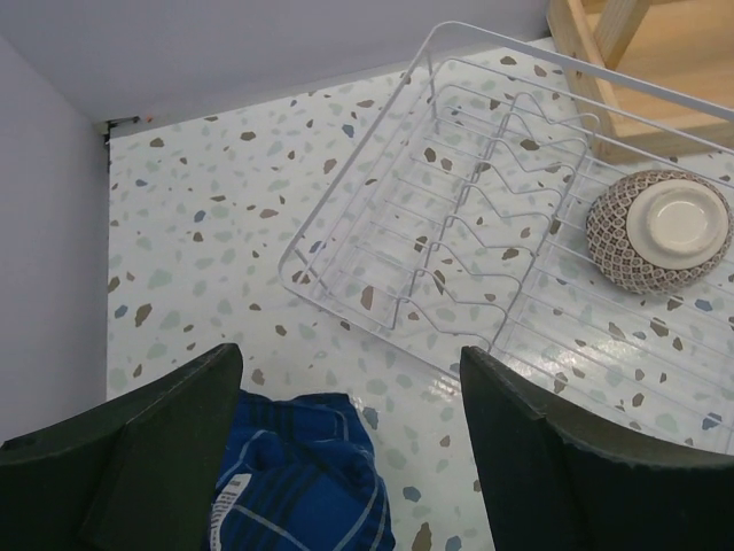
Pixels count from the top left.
The bowl @ [658, 229] sits toward which compass direction, east or west, if this photo was taken with the camera level and looking south?
Options: west | east
=> west
With col = 1 - int(2 * x / width), which index would the bowl @ [658, 229] get, column 1 or column 0?
Options: column 1 | column 0
=> column 0
